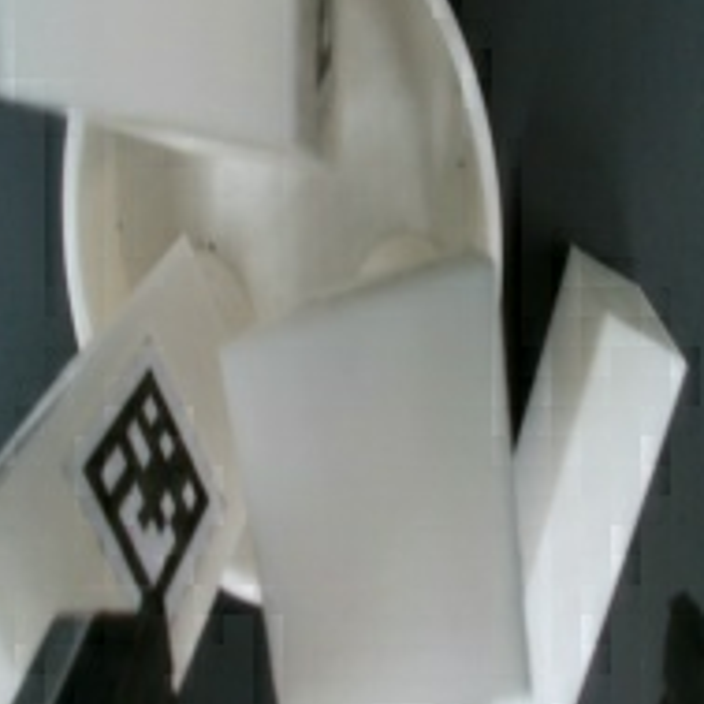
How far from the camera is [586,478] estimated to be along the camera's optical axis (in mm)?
140

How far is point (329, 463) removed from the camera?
0.08 m

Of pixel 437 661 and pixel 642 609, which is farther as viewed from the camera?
pixel 642 609

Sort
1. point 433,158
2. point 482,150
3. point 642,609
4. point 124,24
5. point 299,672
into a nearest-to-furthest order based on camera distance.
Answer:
point 124,24
point 299,672
point 482,150
point 433,158
point 642,609

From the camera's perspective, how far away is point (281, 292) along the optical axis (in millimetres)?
167

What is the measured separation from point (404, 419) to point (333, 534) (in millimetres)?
14

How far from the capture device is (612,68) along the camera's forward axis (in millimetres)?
149

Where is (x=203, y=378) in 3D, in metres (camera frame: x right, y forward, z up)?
(-0.034, 0.137, -0.003)

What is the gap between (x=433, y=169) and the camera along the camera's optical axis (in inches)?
6.05

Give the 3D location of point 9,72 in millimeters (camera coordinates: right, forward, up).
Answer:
(-40, 71, 18)

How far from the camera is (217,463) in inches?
5.32

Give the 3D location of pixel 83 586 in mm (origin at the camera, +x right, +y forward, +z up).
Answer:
(-46, 105, -23)

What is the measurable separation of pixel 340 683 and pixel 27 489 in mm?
55

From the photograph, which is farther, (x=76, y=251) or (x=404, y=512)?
(x=76, y=251)

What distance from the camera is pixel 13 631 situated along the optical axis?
3.71 inches

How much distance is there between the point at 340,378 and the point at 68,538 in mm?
55

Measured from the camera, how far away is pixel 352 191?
158mm

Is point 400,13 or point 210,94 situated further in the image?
point 400,13

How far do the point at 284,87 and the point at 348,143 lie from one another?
0.292 ft

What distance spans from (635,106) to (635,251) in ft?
0.07

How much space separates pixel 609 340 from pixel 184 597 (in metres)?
0.10

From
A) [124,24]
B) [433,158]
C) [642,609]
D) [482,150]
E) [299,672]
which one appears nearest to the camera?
[124,24]

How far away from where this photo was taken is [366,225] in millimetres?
160
